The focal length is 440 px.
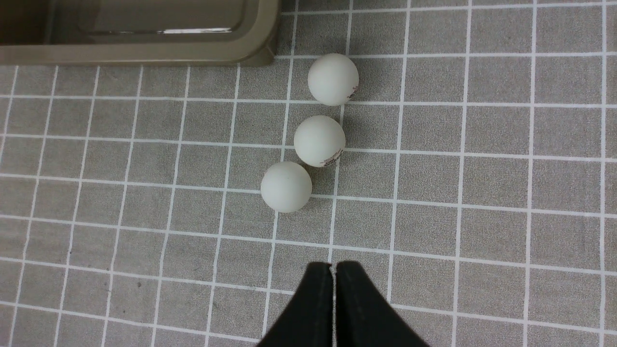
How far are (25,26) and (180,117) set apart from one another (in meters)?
0.17

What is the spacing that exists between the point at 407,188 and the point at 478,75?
105 mm

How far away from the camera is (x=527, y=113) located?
336 mm

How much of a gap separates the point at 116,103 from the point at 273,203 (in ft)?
0.67

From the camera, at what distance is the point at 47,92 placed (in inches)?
17.50

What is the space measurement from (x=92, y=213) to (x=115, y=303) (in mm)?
87

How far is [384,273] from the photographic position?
1.131 ft

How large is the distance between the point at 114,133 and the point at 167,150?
2.38 inches

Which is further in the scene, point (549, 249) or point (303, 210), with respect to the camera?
point (303, 210)

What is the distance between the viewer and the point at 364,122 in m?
0.36

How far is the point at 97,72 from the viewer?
433 mm

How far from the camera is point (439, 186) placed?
1.126 ft

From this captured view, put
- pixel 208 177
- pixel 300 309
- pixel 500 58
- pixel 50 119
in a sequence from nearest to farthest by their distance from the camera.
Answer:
1. pixel 300 309
2. pixel 500 58
3. pixel 208 177
4. pixel 50 119

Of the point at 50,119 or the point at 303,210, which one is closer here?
the point at 303,210

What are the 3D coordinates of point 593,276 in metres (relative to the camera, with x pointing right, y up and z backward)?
(0.196, -0.068, -0.312)

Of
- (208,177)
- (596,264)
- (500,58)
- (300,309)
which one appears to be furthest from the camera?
(208,177)

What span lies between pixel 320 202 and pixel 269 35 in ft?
0.46

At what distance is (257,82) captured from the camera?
1.278 ft

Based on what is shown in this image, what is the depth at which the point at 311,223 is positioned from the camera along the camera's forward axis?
14.27 inches

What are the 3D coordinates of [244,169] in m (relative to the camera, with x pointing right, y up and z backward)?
(-0.064, 0.011, -0.382)

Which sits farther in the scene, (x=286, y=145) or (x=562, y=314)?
(x=286, y=145)

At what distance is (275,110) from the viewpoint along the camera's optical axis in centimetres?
38.2

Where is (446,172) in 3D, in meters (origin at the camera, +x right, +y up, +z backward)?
(0.101, 0.007, -0.343)
